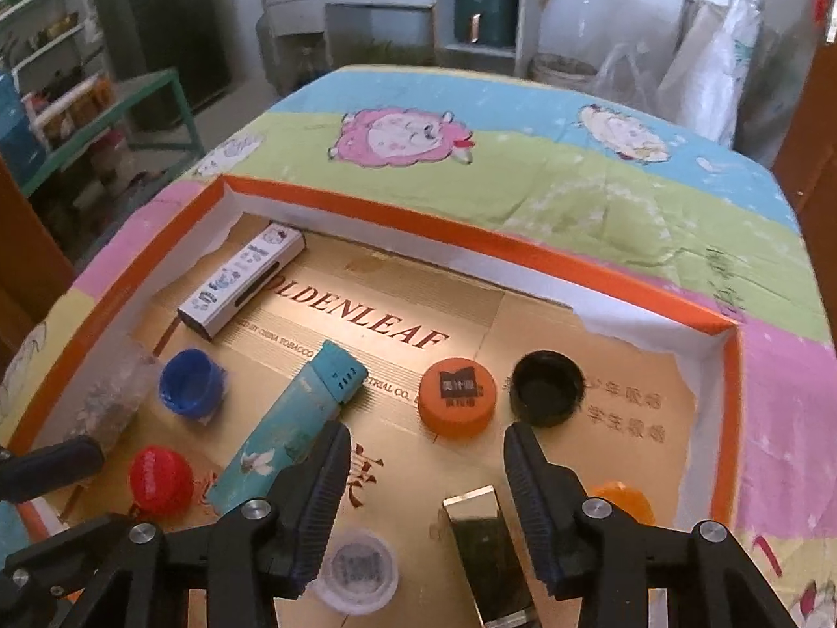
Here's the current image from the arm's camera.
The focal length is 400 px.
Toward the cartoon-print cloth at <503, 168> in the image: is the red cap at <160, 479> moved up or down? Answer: up
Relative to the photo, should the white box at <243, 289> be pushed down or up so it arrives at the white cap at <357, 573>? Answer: down
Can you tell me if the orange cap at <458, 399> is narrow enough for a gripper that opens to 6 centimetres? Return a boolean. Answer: True
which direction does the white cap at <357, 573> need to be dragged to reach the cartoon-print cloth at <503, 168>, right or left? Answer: right
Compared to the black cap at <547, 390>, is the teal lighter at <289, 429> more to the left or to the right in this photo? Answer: left
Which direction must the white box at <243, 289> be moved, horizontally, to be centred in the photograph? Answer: right
